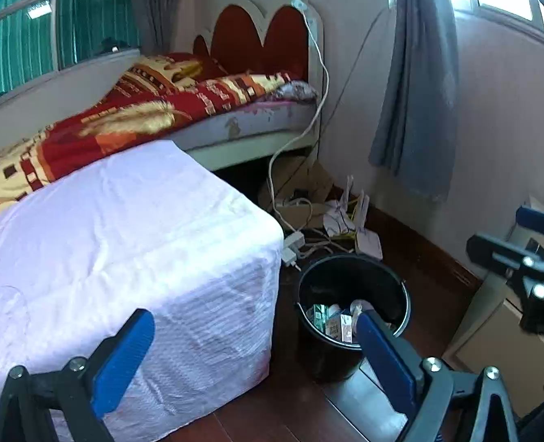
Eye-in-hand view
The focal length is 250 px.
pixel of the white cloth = (x=96, y=256)
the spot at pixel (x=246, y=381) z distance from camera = 17.3 inches
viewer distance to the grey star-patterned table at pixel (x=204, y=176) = Not in frame
